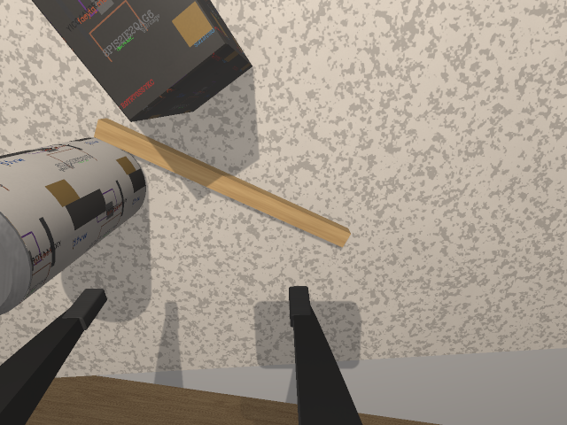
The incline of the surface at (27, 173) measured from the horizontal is 90°.
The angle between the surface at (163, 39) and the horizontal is 0°.
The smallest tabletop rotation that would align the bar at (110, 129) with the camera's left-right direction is 26°.
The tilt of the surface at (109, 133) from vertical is 90°.
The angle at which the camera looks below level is 69°.
